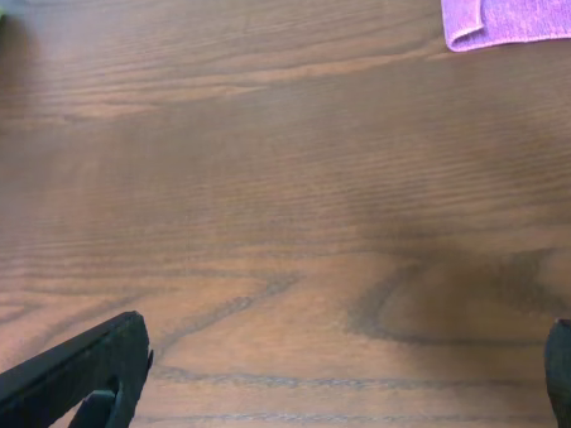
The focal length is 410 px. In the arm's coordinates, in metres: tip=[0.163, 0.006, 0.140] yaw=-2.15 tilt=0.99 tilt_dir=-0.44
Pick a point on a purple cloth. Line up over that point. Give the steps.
Purple cloth: pixel (503, 9)
Spot straight below the gripper: (401, 405)
Offset right in the image ≈ 0.109 m
Offset up in the image ≈ 0.302 m
Image right, in the arm's axes = (cos(yaw), sin(yaw)) = (cos(-2.15), sin(-2.15)) = (-0.547, -0.837)
Image up, in the arm's axes = (-sin(yaw), cos(yaw)) = (0.837, -0.547)
Move = offset right × image right + offset up × image up = 0.109 × (-0.547, -0.837) + 0.302 × (0.837, -0.547) = (0.193, -0.256) m
New position = tip + move = (0.163, 0.006) + (0.193, -0.256) = (0.356, -0.250) m
Distance to move = √(0.193² + (-0.256)²) = 0.321 m
Lined up before the move (within 0.02 m)? 0.321 ≥ 0.02, so no
